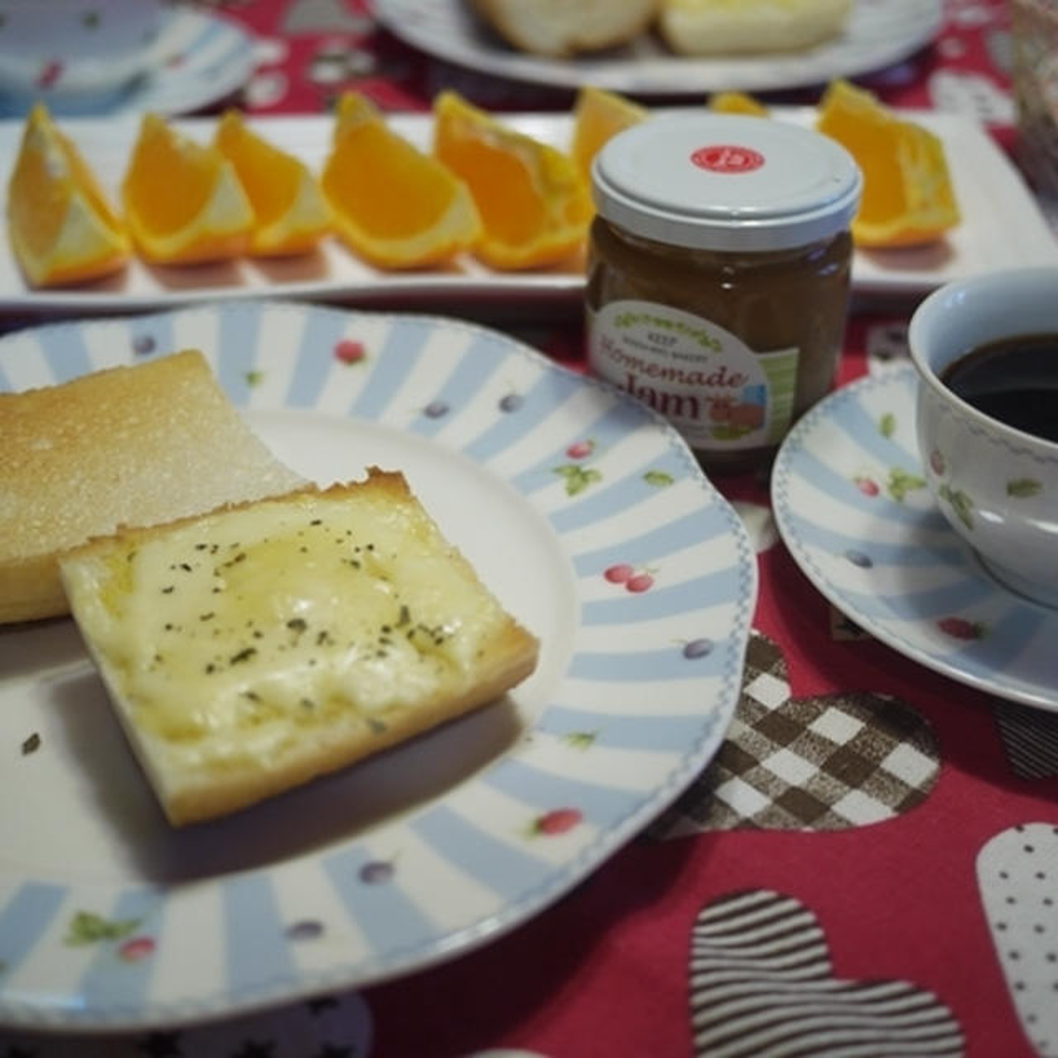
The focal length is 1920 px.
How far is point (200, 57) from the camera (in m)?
0.69
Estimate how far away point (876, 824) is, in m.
0.40
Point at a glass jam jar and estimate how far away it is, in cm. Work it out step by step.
Pixel: (721, 276)
Endpoints: (718, 114), (724, 468)
Size in the image = √((724 - 718)² + (468 - 114)²) = 354 px
Physical size ≈ 8.6 cm
Distance = focal length · physical size / size in the image = 1920 · 8.6 / 354 = 46.6 cm
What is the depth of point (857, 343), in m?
0.55
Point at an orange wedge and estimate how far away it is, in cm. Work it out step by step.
Pixel: (513, 187)
Endpoints: (438, 96), (569, 255)
Size in the image = √((569 - 438)² + (255 - 96)²) = 206 px
Physical size ≈ 5.8 cm
Distance = focal length · physical size / size in the image = 1920 · 5.8 / 206 = 54.1 cm
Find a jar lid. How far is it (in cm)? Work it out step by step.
Pixel: (724, 181)
Endpoints: (592, 174), (860, 187)
Size in the image = √((860 - 592)² + (187 - 174)²) = 268 px
Physical size ≈ 6.4 cm
Distance = focal length · physical size / size in the image = 1920 · 6.4 / 268 = 45.9 cm
